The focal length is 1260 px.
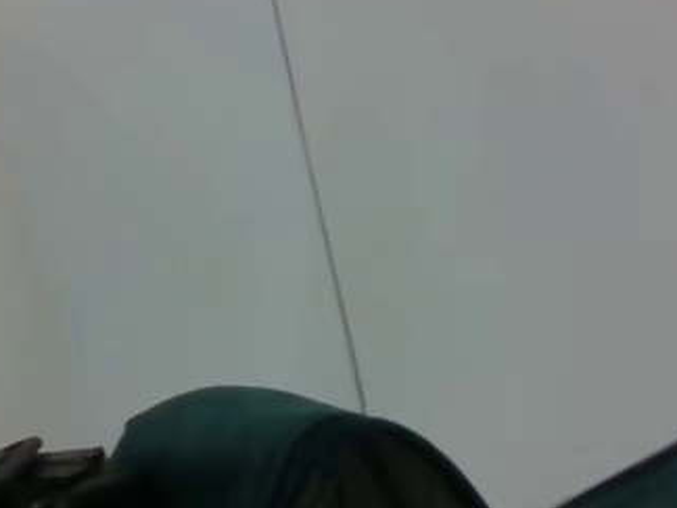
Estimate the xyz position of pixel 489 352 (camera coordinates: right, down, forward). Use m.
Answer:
(0.074, 0.048, 0.627)

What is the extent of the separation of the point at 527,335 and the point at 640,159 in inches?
4.13

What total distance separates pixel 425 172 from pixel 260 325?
0.575ft

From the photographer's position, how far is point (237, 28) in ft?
2.40

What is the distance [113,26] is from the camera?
83.0 centimetres

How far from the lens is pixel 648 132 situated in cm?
54.2

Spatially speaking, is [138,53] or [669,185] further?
[138,53]

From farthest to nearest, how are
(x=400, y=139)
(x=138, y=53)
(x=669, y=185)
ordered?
(x=138, y=53)
(x=400, y=139)
(x=669, y=185)

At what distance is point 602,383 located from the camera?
1.898 ft

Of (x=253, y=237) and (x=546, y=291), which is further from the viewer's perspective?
(x=253, y=237)

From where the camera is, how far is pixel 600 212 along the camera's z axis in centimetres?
56.6

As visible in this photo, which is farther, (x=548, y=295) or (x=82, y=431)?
(x=82, y=431)

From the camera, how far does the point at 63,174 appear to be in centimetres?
91.9

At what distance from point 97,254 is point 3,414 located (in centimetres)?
25.5

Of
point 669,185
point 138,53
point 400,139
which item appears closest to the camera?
point 669,185

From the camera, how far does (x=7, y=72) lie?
95.6 centimetres

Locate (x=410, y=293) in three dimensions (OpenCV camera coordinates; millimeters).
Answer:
(38, 21, 662)

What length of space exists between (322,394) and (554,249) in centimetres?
19.7

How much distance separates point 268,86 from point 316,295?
0.12 meters

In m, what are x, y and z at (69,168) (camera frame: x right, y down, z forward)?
(-0.194, -0.062, 0.909)

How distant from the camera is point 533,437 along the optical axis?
2.013 feet

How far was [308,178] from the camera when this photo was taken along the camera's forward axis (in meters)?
0.71

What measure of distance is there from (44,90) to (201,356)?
9.57 inches
